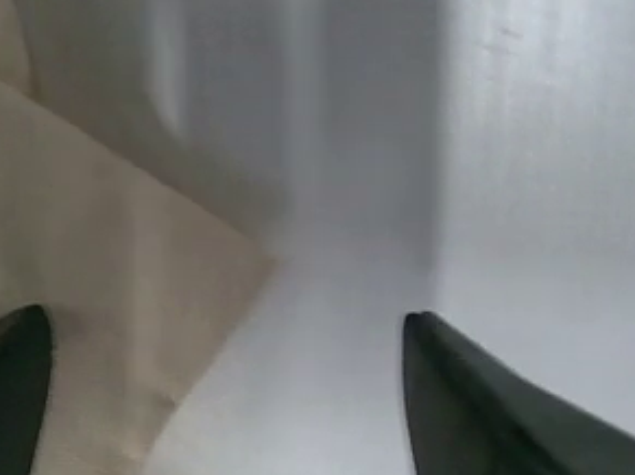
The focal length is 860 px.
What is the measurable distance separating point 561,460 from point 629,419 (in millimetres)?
113

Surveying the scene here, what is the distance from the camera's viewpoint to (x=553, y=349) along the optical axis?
0.583 feet

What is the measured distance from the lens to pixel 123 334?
14.3cm

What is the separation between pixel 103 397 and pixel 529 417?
0.078 m

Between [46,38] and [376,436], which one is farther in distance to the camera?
[376,436]

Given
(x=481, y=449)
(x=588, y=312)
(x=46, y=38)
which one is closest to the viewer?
(x=481, y=449)

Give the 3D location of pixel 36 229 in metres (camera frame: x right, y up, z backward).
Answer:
(-0.044, 0.001, -0.132)

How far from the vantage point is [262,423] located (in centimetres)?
18.9

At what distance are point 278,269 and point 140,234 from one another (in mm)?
36

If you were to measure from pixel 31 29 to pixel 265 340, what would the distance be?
0.250 feet

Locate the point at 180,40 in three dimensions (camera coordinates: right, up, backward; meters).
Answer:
(-0.024, 0.034, -0.145)

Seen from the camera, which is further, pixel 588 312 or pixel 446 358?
pixel 588 312

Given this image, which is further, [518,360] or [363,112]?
[518,360]

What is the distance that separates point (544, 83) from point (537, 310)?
47 mm

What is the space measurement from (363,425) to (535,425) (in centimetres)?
9.8

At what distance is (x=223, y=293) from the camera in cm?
15.0

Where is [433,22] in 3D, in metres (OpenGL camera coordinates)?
(0.019, 0.036, -0.144)

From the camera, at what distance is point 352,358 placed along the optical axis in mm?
179

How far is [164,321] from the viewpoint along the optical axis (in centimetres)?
14.6

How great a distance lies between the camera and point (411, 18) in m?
0.143

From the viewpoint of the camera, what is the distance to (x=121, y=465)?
0.149m

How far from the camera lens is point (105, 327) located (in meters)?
0.142

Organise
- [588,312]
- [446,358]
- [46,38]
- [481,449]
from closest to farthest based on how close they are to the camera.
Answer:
1. [481,449]
2. [446,358]
3. [46,38]
4. [588,312]
